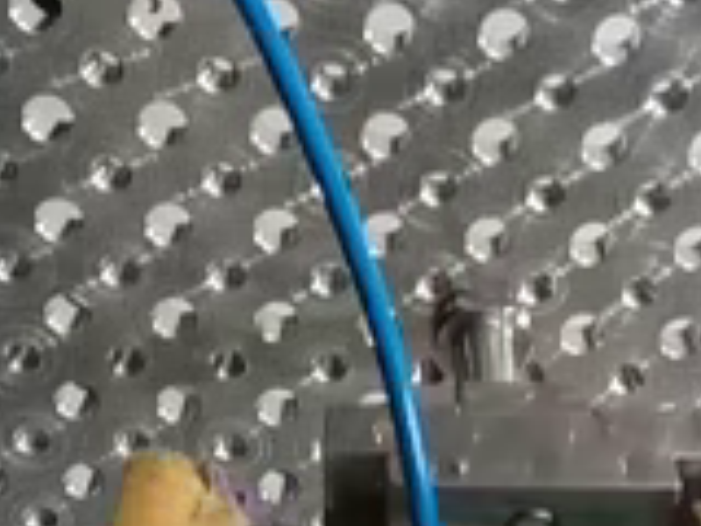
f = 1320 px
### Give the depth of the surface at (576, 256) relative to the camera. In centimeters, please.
Looks like 25.7cm.

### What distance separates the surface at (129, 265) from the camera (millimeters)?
Close to 262mm.

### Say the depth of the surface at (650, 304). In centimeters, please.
Somewhere near 26.1cm.

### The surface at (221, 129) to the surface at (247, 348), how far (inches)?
About 1.9in, straight-line.

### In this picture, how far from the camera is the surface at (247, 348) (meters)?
About 0.269m.

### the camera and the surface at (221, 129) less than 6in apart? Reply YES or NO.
NO

